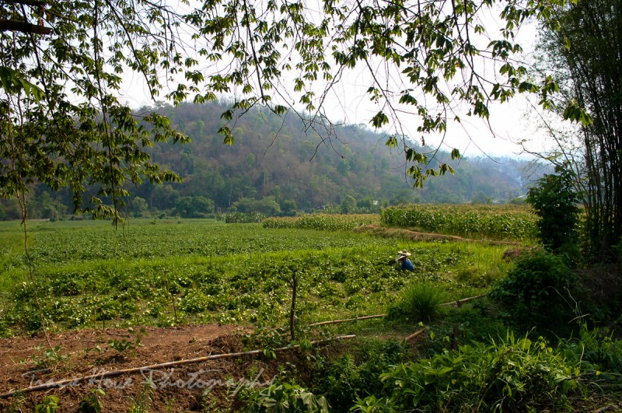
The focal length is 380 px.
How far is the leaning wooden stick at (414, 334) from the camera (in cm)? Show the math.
Edge pixels: (403, 341), (428, 327)
Real size: about 36.4 cm
Apparent size = sqrt((428 - 403)^2 + (341 - 327)^2) = 29 px
Depth = focal length * real size / apparent size = 380 * 36.4 / 29 = 477.0 cm
